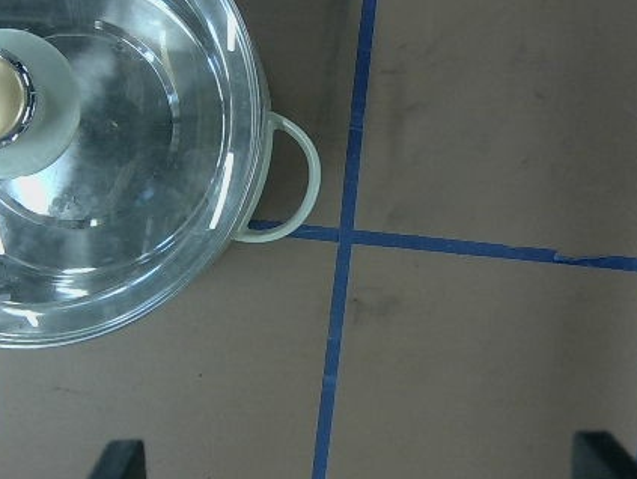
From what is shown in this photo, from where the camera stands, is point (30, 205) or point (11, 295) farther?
point (30, 205)

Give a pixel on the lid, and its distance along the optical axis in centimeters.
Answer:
[119,210], 41.5 centimeters

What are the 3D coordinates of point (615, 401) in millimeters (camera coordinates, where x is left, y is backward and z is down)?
(-219, -526, 119)

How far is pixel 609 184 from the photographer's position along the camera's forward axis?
509mm

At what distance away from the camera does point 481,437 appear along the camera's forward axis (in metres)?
0.523

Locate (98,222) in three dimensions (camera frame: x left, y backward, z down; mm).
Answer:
(132, -415, -10)

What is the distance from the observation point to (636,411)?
1.732 feet

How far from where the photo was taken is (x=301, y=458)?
51.6 centimetres

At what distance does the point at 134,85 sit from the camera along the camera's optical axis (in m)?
0.423

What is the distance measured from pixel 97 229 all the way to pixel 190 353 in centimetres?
13.0

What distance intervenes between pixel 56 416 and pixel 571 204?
1.312 ft

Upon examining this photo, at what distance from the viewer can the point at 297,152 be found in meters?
0.492

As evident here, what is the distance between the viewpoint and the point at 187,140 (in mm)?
413

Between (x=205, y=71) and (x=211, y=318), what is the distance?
191mm

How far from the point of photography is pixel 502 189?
504 mm

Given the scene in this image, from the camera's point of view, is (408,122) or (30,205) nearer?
(30,205)

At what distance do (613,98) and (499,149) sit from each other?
0.301 ft

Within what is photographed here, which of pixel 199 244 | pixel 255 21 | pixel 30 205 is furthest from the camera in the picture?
pixel 255 21
